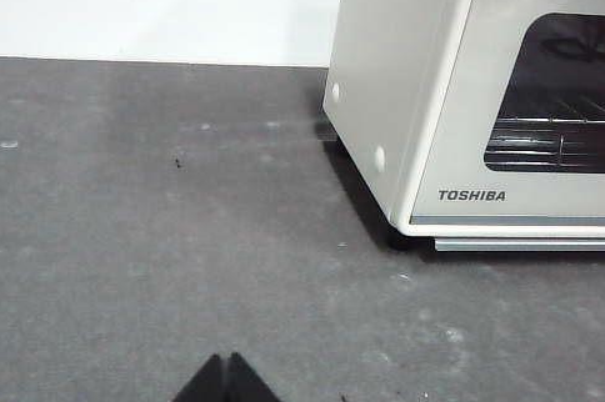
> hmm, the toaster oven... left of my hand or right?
right
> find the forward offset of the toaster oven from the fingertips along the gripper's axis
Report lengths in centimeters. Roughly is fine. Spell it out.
twenty centimetres
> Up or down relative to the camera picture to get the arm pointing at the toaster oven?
up
